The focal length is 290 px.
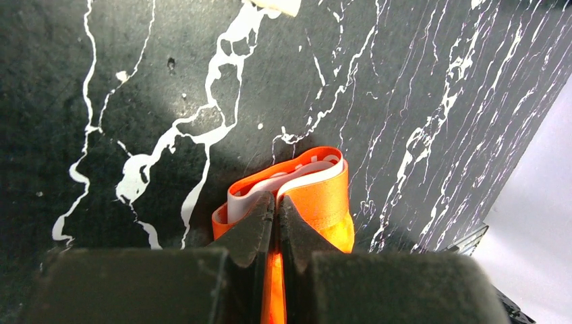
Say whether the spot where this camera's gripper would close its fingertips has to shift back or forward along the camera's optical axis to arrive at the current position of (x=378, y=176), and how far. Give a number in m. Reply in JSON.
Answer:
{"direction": "forward", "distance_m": 0.085}

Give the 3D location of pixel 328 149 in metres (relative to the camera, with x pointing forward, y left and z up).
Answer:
(0.161, -0.026, 0.008)

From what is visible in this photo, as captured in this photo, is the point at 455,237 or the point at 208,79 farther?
the point at 455,237

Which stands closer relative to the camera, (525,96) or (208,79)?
(208,79)

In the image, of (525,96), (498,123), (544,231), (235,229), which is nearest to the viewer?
(235,229)

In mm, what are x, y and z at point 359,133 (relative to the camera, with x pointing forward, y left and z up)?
(190, -51, 21)

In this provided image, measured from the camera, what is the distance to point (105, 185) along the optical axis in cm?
10.4

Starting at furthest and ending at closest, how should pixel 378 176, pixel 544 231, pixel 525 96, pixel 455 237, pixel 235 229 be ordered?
pixel 544 231 → pixel 455 237 → pixel 525 96 → pixel 378 176 → pixel 235 229

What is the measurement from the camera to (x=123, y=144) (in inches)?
4.02

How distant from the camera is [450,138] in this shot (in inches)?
11.81

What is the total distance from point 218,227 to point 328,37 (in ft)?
0.34

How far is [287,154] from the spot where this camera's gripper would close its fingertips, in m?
0.03

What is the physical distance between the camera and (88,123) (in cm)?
9.2

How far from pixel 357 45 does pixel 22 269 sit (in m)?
0.17

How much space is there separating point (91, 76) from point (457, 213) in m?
0.52

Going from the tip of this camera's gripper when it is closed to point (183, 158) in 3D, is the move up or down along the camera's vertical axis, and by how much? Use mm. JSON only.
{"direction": "up", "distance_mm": 20}

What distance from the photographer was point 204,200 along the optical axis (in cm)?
13.5

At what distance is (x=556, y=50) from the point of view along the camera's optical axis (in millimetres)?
408

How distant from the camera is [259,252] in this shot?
0.251ft

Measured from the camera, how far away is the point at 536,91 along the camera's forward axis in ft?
1.45

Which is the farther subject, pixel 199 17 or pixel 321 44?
pixel 321 44

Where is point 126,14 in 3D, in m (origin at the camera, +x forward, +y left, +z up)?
(0.086, 0.046, 0.045)

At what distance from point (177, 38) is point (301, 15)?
56mm

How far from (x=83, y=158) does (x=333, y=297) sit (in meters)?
0.10

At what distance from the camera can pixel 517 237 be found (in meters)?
0.66

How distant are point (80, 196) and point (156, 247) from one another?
4.2 cm

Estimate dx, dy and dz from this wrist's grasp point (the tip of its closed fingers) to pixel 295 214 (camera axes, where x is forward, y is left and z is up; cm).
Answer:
(-3.8, -0.8, -0.1)
